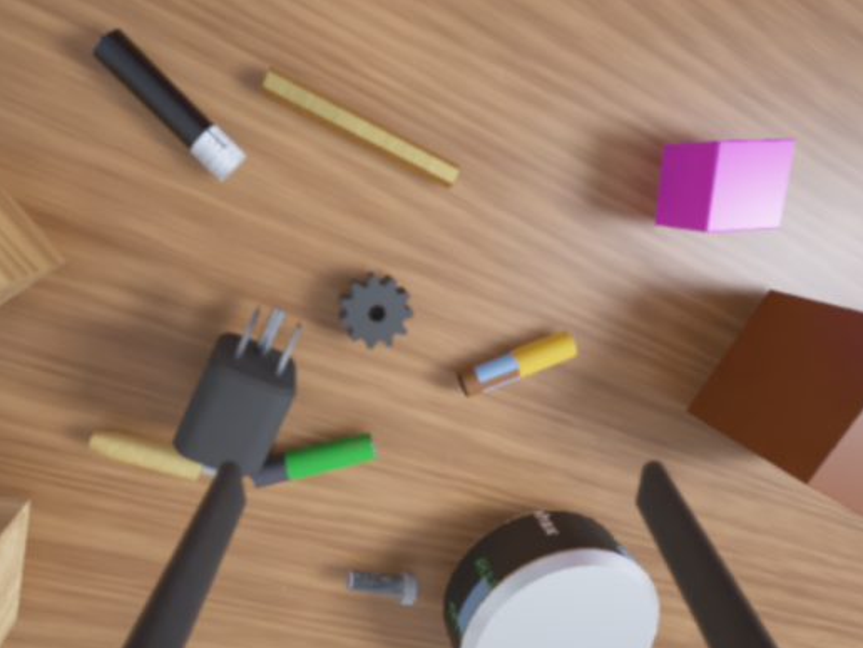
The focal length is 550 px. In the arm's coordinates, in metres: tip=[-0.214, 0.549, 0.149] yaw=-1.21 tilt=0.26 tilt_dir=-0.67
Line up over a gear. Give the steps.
Gear: at (380, 320)
Going straight down, the gripper lands at: (374, 342)
Gap right in the image ~ 0.002 m
Gap up in the image ~ 0.010 m
Image right, in the arm's axes = (cos(yaw), sin(yaw)) = (cos(-1.21), sin(-1.21)) = (0.353, -0.936)
Image up, in the arm's axes = (-sin(yaw), cos(yaw)) = (0.936, 0.353)
Move = gap right * image right + gap up * image up = 0.002 * (0.353, -0.936) + 0.010 * (0.936, 0.353) = (0.010, 0.002) m
Goal = tip + move = (-0.214, 0.549) + (0.010, 0.002) = (-0.204, 0.551) m
Length of the move = sqrt(0.010**2 + 0.002**2) = 0.010 m
Lined up before moving (within 0.02 m)? 0.010 < 0.02, so yes
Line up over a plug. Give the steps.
Plug: at (240, 399)
Going straight down, the gripper lands at: (374, 342)
Gap right in the image ~ -0.042 m
Gap up in the image ~ -0.002 m
Image right, in the arm's axes = (cos(yaw), sin(yaw)) = (cos(-1.21), sin(-1.21)) = (0.353, -0.936)
Image up, in the arm's axes = (-sin(yaw), cos(yaw)) = (0.936, 0.353)
Move = gap right * image right + gap up * image up = -0.042 * (0.353, -0.936) + (-0.002) * (0.936, 0.353) = (-0.017, 0.039) m
Goal = tip + move = (-0.214, 0.549) + (-0.017, 0.039) = (-0.231, 0.588) m
Length of the move = sqrt((-0.017)**2 + 0.039**2) = 0.043 m
Lined up before moving (within 0.02 m)? 0.043 >= 0.02, so no
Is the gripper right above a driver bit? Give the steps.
Driver bit: at (358, 128)
Going straight down, the gripper lands at: (374, 342)
Gap right in the image ~ -0.004 m
Gap up in the image ~ 0.070 m
Image right, in the arm's axes = (cos(yaw), sin(yaw)) = (cos(-1.21), sin(-1.21)) = (0.353, -0.936)
Image up, in the arm's axes = (-sin(yaw), cos(yaw)) = (0.936, 0.353)
Move = gap right * image right + gap up * image up = -0.004 * (0.353, -0.936) + 0.070 * (0.936, 0.353) = (0.064, 0.028) m
Goal = tip + move = (-0.214, 0.549) + (0.064, 0.028) = (-0.150, 0.577) m
Length of the move = sqrt(0.064**2 + 0.028**2) = 0.070 m
Lined up (within 0.02 m)? 0.070 >= 0.02, so no
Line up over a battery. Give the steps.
Battery: at (315, 459)
Going straight down, the gripper lands at: (374, 342)
Gap right in the image ~ -0.023 m
Gap up in the image ~ -0.039 m
Image right, in the arm's axes = (cos(yaw), sin(yaw)) = (cos(-1.21), sin(-1.21)) = (0.353, -0.936)
Image up, in the arm's axes = (-sin(yaw), cos(yaw)) = (0.936, 0.353)
Move = gap right * image right + gap up * image up = -0.023 * (0.353, -0.936) + (-0.039) * (0.936, 0.353) = (-0.045, 0.008) m
Goal = tip + move = (-0.214, 0.549) + (-0.045, 0.008) = (-0.259, 0.557) m
Length of the move = sqrt((-0.045)**2 + 0.008**2) = 0.046 m
Lined up before moving (within 0.02 m)? 0.046 >= 0.02, so no
